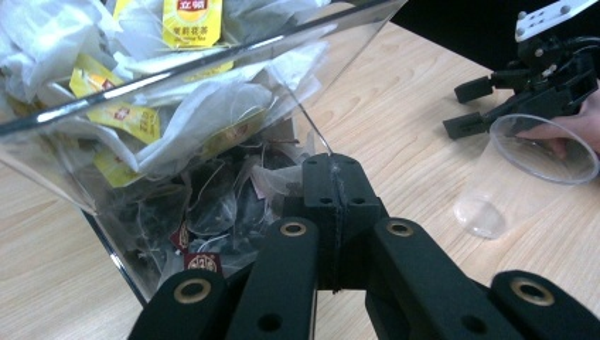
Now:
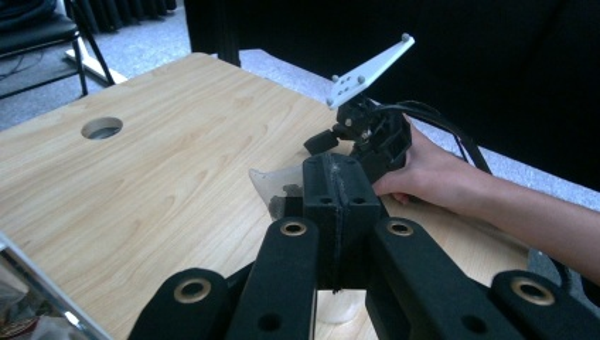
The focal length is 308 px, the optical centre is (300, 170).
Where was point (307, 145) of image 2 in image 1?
[458, 90]
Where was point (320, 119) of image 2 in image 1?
[466, 73]
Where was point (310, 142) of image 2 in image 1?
[461, 88]
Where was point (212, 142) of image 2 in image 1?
[364, 76]
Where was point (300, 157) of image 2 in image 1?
[446, 103]
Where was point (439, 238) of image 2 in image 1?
[598, 197]
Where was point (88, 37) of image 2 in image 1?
out of view
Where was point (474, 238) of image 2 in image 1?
out of view
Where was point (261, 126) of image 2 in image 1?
[407, 70]
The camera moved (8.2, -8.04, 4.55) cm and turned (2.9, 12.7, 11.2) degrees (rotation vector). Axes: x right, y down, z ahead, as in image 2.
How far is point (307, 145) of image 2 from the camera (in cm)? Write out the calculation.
Same point in image 1: (458, 90)
Lens distortion: small
Corrected for the turn = (458, 90) rotated by (-2.9, -12.7, -11.2) degrees = (363, 92)
Parallax in x = 363 − 307 = 56 px
Pixels from centre = 363 − 300 = 63 px
Depth = (focal length × move right − pixels from centre × move ahead) ÷ parallax = (308 × 8.2 − 63 × 4.55) ÷ 56 = (2525.6 − 286.65) ÷ 56 = 2238.95 ÷ 56 = 40.0 cm
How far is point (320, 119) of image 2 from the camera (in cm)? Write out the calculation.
Same point in image 1: (466, 73)
Lens distortion: small
Corrected for the turn = (466, 73) rotated by (-2.9, -12.7, -11.2) degrees = (367, 76)
Parallax in x = 367 − 320 = 47 px
Pixels from centre = 367 − 300 = 67 px
Depth = (focal length × move right − pixels from centre × move ahead) ÷ parallax = (308 × 8.2 − 67 × 4.55) ÷ 47 = (2525.6 − 304.85) ÷ 47 = 2220.75 ÷ 47 = 47.2 cm
